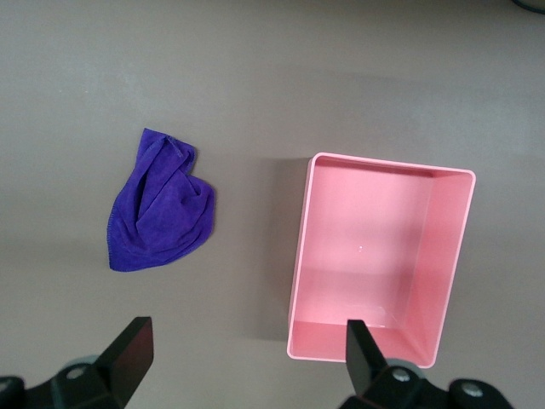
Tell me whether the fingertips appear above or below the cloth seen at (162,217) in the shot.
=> The fingertips appear below the cloth seen at (162,217) in the shot.
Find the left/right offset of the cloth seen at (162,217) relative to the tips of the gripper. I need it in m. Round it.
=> Just about 0.17 meters to the left.
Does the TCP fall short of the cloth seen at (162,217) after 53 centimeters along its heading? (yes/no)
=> no
